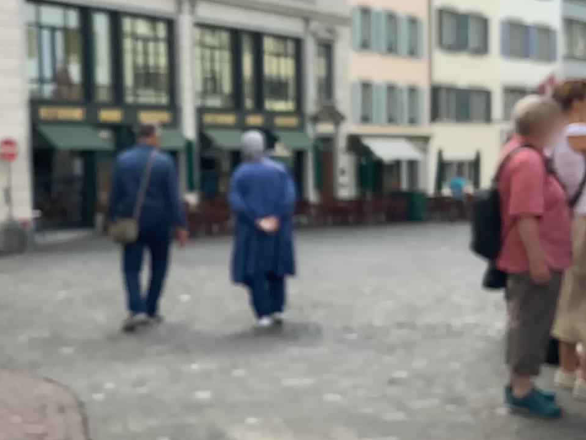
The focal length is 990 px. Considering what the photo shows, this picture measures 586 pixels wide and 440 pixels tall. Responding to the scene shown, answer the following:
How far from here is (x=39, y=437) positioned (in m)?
4.80

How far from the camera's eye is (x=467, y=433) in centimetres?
468

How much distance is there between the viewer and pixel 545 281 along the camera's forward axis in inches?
196

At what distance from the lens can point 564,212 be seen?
16.3ft
